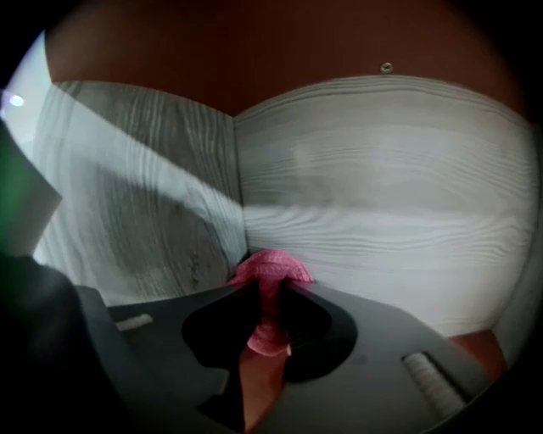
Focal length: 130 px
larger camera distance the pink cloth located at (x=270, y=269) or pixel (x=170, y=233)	pink cloth located at (x=270, y=269)
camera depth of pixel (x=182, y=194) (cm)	7.0
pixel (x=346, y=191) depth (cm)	7.3
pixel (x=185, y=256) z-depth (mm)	72
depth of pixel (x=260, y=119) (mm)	88
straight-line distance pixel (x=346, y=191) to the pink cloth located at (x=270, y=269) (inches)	3.1
